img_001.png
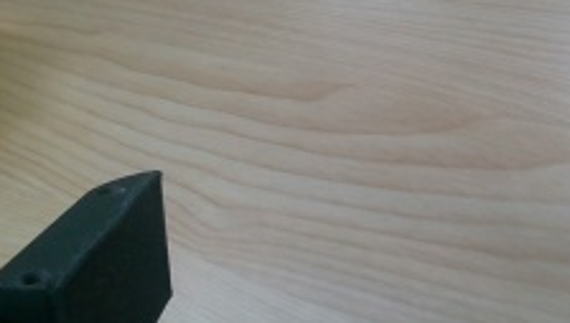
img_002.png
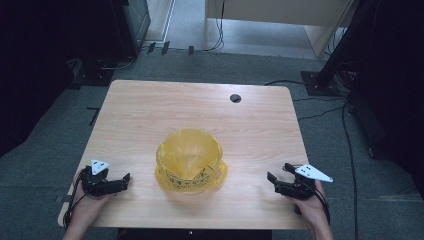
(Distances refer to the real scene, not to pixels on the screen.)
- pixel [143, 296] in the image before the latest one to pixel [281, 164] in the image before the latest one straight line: 11 cm
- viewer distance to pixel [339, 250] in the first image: 16 cm
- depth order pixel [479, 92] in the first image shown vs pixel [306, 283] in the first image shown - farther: Pixel [479, 92] in the first image shown
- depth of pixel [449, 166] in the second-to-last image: 17 cm
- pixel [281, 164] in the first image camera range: 19 cm
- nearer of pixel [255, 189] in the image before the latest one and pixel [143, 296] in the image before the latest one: Pixel [143, 296] in the image before the latest one
